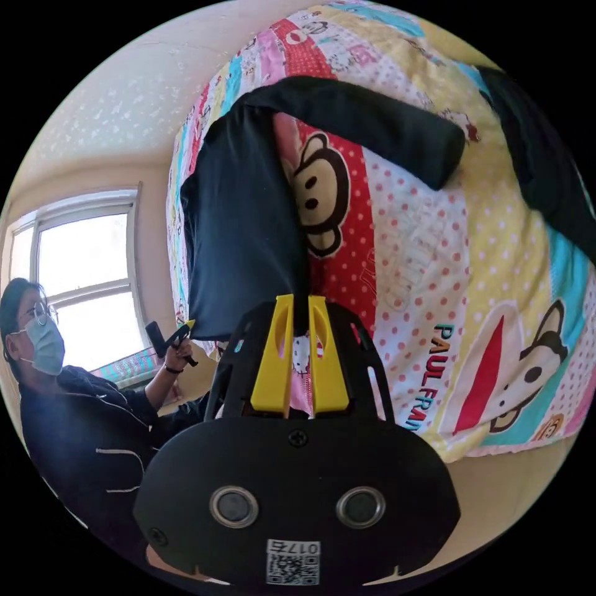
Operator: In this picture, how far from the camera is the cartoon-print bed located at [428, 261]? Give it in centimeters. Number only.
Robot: 13.9
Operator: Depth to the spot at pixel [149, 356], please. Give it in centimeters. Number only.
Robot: 112.7
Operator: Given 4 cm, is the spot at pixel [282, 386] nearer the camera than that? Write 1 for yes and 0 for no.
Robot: 0
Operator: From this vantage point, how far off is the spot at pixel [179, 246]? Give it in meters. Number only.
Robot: 0.755
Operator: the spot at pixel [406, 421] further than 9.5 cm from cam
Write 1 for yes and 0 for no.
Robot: 1
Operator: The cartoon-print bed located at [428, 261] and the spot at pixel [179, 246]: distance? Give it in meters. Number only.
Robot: 1.010
